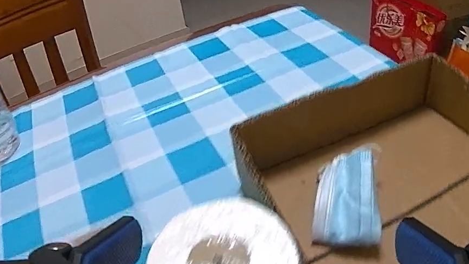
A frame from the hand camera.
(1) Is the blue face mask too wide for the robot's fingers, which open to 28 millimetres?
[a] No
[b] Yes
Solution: b
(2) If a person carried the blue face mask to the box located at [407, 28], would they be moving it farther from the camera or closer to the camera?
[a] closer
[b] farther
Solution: b
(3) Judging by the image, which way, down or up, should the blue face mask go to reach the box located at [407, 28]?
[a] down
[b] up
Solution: b
